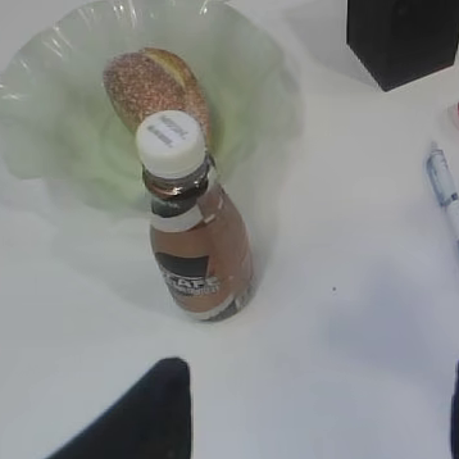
Query: How far forward of the tool tip is the bottle @ (199, 240), along the tool axis? Use a full sentence.
Result: The gripper's remaining advance to be level with the bottle @ (199, 240) is 22.3 centimetres.
Query: The bottle @ (199, 240): left or right of the hand? Use a full sentence.
Result: In this image, the bottle @ (199, 240) sits on the gripper's left.
